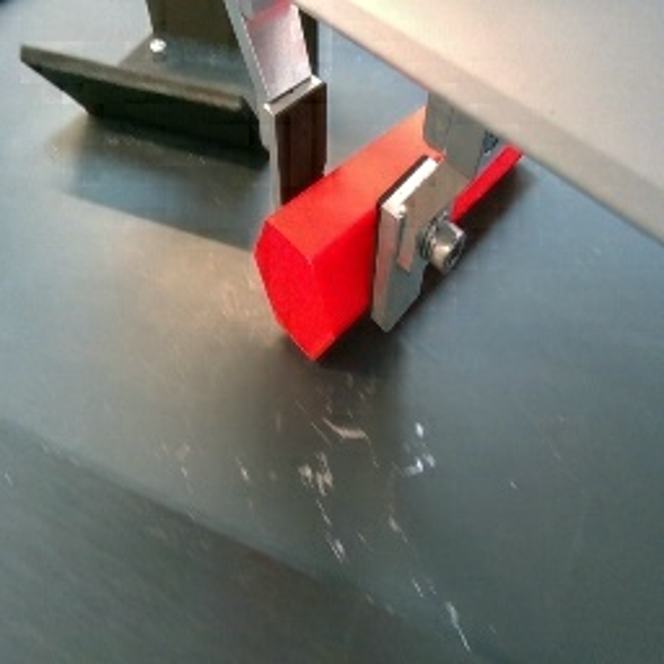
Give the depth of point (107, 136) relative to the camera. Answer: 8.9 in
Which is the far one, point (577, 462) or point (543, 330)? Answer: point (543, 330)
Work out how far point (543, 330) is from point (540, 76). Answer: 4.4 in
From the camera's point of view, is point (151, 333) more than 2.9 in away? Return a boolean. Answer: true
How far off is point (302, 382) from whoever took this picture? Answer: 5.8 in
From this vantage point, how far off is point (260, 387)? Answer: 5.8 in
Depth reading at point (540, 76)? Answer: 2.5 in
